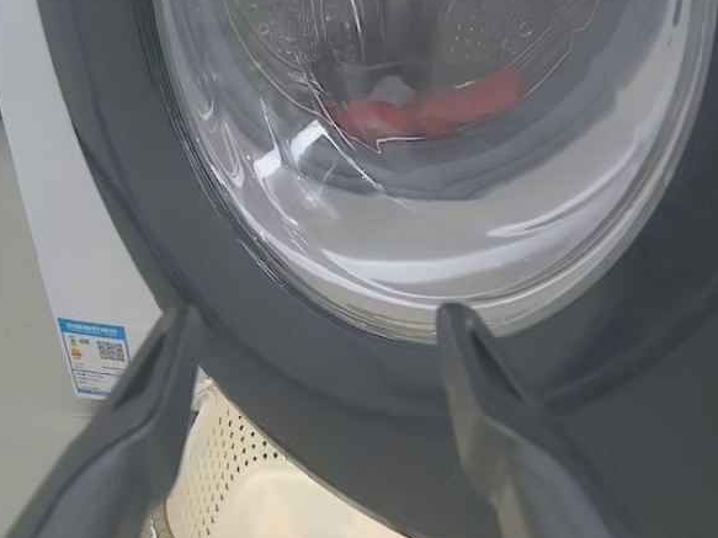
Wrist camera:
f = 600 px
<question>Range to pixel x=260, y=527, in cm?</question>
<answer>49.8</answer>
<question>Length of the straight line joining pixel x=12, y=388 and pixel x=52, y=177, in cm?</question>
<answer>21.2</answer>
<question>Pixel x=52, y=177 or pixel x=10, y=51: which one is farther away from the camera?</question>
<answer>pixel x=52, y=177</answer>
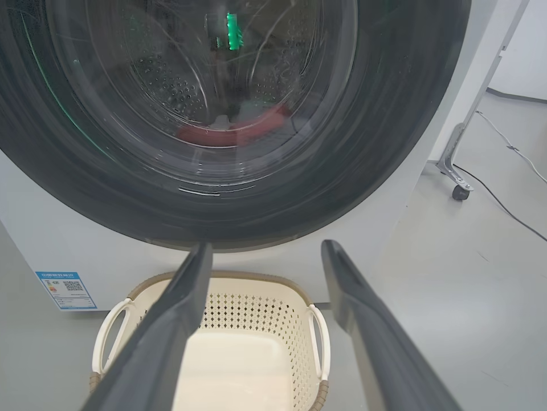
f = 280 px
<question>Range to the washing machine door at x=398, y=113, in cm?</question>
<answer>30.0</answer>
<question>Length of the straight line joining the washing machine door at x=398, y=113 and pixel x=2, y=263, in cm?</question>
<answer>65.0</answer>
<question>Pixel x=2, y=263 or pixel x=121, y=196: which one is farther away from the camera?</question>
<answer>pixel x=2, y=263</answer>
